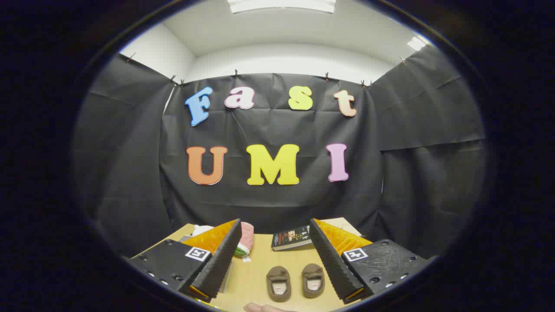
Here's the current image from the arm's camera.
What distance is the soft toy at (x=245, y=244) from the camera at, in centimetres? Number only. 51.3
What distance is the book at (x=292, y=238) from the camera at, in centimetres? Number only. 61.3
What distance is point (x=331, y=162) from the camera at, in centimetres? Number only. 93.4
What distance is point (x=249, y=113) from the camera at, in centimetres? Number only. 94.8
What distance is point (x=249, y=229) from the camera at, in centimetres? Number only. 67.9
